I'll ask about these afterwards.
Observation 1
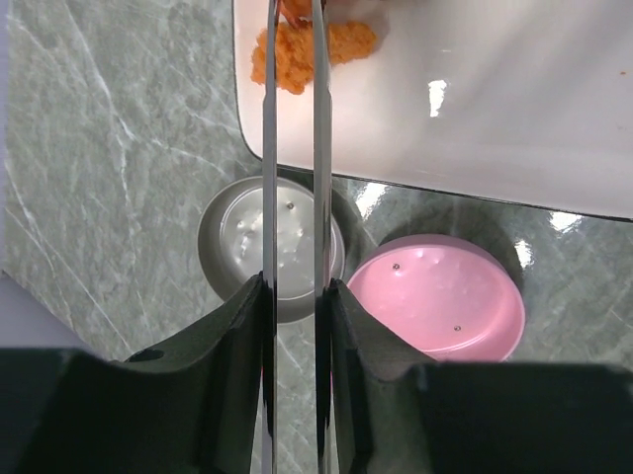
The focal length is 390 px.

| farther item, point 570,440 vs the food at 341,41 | the food at 341,41 |
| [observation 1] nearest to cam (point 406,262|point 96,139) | point 406,262 |
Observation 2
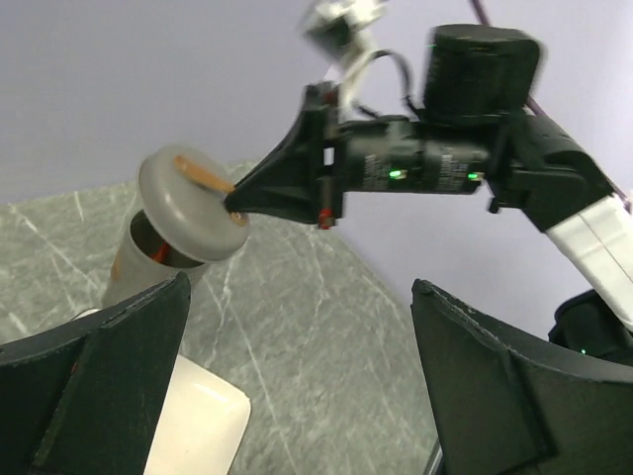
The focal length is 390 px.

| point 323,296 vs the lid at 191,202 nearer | the lid at 191,202 |
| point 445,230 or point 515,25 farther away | point 445,230 |
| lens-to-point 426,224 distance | 87.2 cm |
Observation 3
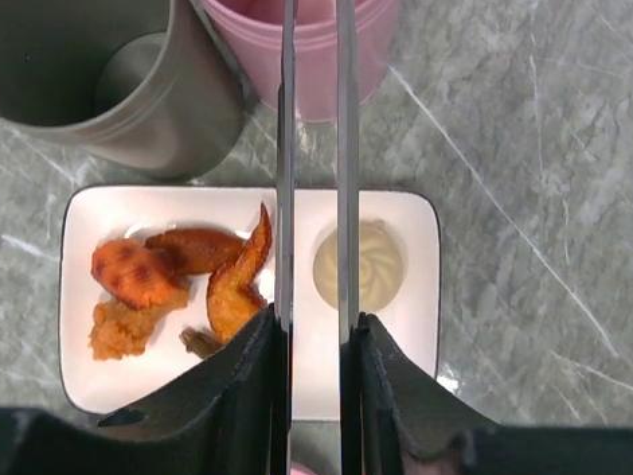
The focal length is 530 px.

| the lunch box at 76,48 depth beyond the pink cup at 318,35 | 10.1 cm |
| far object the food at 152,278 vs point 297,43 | the food at 152,278 |
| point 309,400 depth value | 35.3 cm |
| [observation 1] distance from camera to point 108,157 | 35.4 cm |
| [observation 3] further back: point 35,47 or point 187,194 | point 187,194 |
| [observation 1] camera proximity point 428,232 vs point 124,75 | point 428,232 |
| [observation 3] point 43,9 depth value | 28.8 cm |
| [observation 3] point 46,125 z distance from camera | 29.6 cm |
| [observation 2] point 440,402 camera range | 11.4 cm |
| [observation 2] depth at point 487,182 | 30.0 cm |
